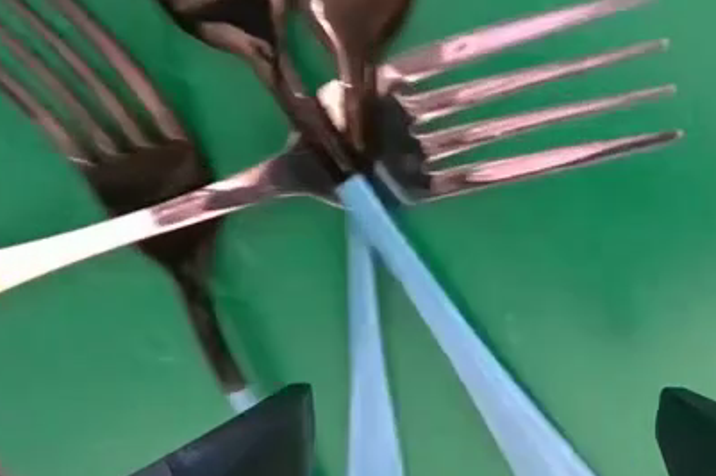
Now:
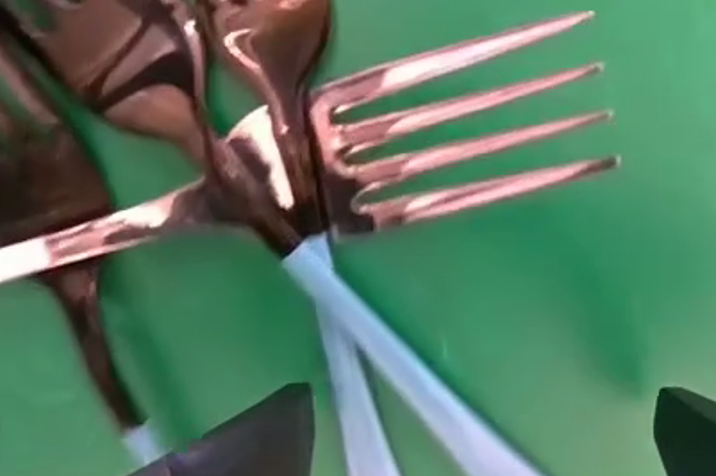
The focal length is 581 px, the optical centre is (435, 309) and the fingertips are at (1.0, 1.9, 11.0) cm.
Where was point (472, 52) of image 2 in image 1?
[539, 26]
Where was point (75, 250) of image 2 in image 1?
[178, 218]
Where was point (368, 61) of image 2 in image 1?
[442, 31]
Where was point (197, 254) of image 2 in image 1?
[285, 220]
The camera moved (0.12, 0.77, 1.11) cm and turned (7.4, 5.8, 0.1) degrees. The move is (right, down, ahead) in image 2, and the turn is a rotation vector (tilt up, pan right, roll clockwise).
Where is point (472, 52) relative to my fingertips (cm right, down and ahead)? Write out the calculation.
In image 1: (539, 26)
Lens distortion: small
Corrected for the turn = (539, 26) rotated by (-7.4, -5.8, -0.1) degrees = (475, 117)
Parallax in y = 117 - 52 = 65 px
Pixels from centre = 117 - 309 = -192 px
Depth = (focal length × move down - pixels from centre × move ahead) / parallax = (581 × 0.77 - (-192) × 1.11) / 65 = (447.37 - (-213.12)) / 65 = 660.49 / 65 = 10.2 cm
Right of the camera = (x - centre x) × depth / focal length = (472 - 435) × 10.2 / 581 = 0.6 cm
Down from the camera = (y - centre y) × depth / focal length = (52 - 309) × 10.2 / 581 = -4.5 cm
From the fingertips = (right, down, depth) - fingertips = (0.6, -4.5, 10.2) - (1.0, 1.9, 11.0) = (-0.4, -6.4, -0.8) cm
Is that point where the fingertips would close? no
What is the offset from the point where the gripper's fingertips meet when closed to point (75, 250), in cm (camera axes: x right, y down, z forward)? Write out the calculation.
In image 1: (178, 218)
Lens distortion: small
Corrected for the turn = (178, 218) rotated by (-7.4, -5.8, -0.1) degrees = (108, 292)
Parallax in y = 292 - 250 = 42 px
Pixels from centre = 292 - 309 = -17 px
Depth = (focal length × move down - pixels from centre × move ahead) / parallax = (581 × 0.77 - (-17) × 1.11) / 42 = (447.37 - (-18.87)) / 42 = 466.24 / 42 = 11.1 cm
Right of the camera = (x - centre x) × depth / focal length = (75 - 435) × 11.1 / 581 = -6.9 cm
Down from the camera = (y - centre y) × depth / focal length = (250 - 309) × 11.1 / 581 = -1.1 cm
From the fingertips = (right, down, depth) - fingertips = (-6.9, -1.1, 11.1) - (1.0, 1.9, 11.0) = (-7.9, -3.0, 0.1) cm
Is that point where the fingertips would close? no
